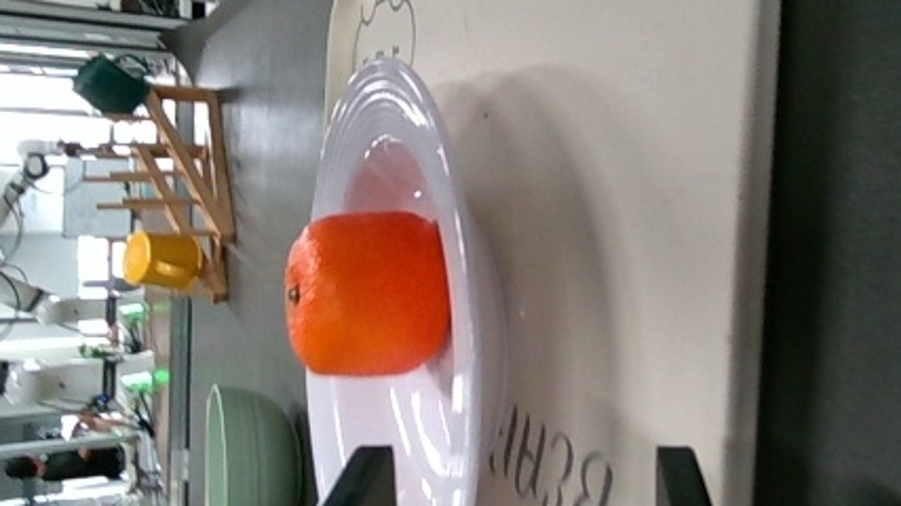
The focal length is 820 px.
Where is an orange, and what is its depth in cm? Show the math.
Pixel: (368, 287)
Edge pixels: (363, 213), (370, 373)
Size in the image = sqrt((370 - 363)**2 + (373 - 213)**2) = 160 px
Actual size ~ 6.0 cm
Distance = focal length * actual size / size in the image = 820 * 6.0 / 160 = 30.8 cm
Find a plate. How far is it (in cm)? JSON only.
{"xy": [387, 146], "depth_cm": 31.7}
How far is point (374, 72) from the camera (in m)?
0.296
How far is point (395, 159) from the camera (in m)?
0.320
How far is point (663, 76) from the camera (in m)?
0.204
